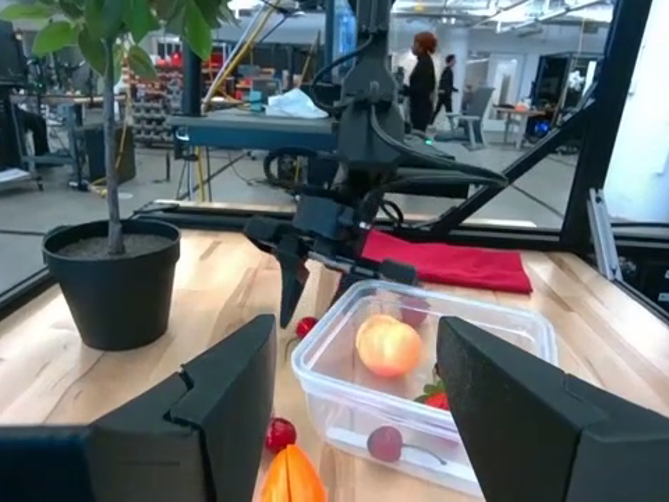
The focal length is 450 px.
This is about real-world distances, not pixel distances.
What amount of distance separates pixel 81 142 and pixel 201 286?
355.0cm

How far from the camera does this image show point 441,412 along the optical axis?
261 mm

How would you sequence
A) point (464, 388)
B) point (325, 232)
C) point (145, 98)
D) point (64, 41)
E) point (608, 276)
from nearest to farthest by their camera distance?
point (464, 388) → point (64, 41) → point (325, 232) → point (608, 276) → point (145, 98)

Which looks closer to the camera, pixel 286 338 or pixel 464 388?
pixel 464 388

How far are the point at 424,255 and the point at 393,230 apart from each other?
0.098 m

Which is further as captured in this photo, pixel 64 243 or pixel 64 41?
pixel 64 243

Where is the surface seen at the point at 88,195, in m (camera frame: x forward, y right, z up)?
(3.547, -1.981, 0.444)

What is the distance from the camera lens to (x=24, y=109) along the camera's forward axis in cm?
351.7

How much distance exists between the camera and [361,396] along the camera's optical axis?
0.275 metres

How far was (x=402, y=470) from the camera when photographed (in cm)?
30.8

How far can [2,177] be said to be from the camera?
3.388m

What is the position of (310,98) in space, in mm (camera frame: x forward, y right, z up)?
(1202, -66, 406)

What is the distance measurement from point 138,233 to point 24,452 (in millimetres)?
453

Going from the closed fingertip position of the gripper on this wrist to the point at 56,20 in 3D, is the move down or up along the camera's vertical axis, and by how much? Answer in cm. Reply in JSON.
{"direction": "up", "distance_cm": 19.5}

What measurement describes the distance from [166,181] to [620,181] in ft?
11.522

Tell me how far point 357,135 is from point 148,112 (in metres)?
4.610

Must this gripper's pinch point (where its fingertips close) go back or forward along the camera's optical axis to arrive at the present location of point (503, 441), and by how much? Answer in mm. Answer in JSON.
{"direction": "back", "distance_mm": 33}

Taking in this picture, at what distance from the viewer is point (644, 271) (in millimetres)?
769

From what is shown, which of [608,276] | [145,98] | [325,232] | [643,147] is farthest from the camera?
[145,98]

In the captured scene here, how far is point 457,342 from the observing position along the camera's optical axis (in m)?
0.093

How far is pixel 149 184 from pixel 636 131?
364.2cm

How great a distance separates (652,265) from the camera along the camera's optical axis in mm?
766

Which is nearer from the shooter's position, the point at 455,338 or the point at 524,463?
the point at 524,463

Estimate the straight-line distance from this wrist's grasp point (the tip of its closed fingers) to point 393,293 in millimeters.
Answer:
315

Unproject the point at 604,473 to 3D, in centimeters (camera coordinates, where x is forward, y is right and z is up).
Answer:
(5.4, 3.2, -2.6)

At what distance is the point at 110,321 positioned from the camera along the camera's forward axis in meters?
0.398

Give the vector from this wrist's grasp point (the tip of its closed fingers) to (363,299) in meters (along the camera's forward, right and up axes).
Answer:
(0.297, 0.019, -0.023)
